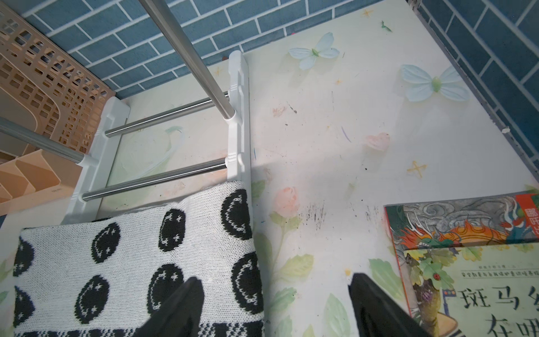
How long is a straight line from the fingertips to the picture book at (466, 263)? 26.9 cm
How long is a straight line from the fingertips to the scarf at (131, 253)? 32.5 cm
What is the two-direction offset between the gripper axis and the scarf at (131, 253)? left by 23.3 cm and down by 16.1 cm
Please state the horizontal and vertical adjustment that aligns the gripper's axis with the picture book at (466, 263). right by 23.0 cm and down by 10.1 cm
